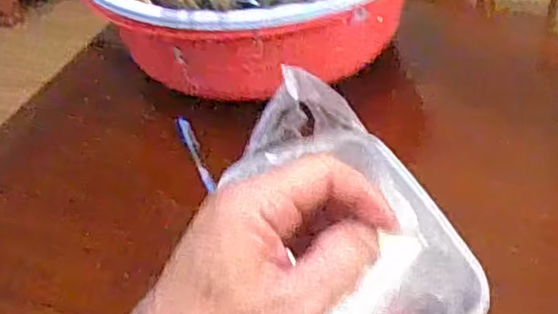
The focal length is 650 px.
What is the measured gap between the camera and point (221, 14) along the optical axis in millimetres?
671

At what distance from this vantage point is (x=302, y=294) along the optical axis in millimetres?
277

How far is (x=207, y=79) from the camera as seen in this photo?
81.4 cm

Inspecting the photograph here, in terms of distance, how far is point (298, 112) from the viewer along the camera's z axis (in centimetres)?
52.6

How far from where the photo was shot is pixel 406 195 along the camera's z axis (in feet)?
1.71

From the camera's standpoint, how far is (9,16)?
2710 mm

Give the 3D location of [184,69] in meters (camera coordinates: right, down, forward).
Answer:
(-0.114, -0.106, 0.797)

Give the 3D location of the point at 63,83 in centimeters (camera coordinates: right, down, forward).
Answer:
(-30.1, -10.4, 92.6)

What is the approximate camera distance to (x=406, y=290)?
51.1cm

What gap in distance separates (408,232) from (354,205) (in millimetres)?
231

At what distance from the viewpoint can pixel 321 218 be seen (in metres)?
0.29

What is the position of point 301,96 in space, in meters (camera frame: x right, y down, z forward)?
(0.018, -0.048, 0.522)

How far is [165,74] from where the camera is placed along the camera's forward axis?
0.80m
